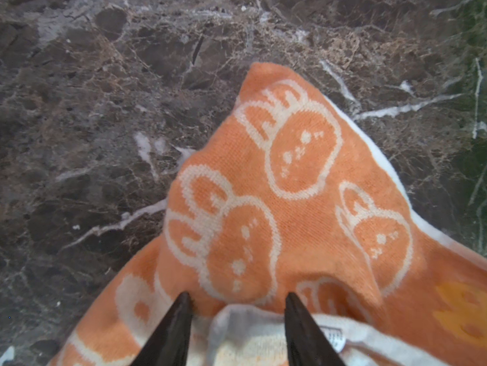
Question: sideways and vertical correction to aim the gripper at the little care label at (337, 334)? A rough figure will do.
Answer: right 48 millimetres / down 19 millimetres

Question: Please report the distance between the fingertips and the cloth at (291, 214). A rough figure will do.
Answer: 48 millimetres

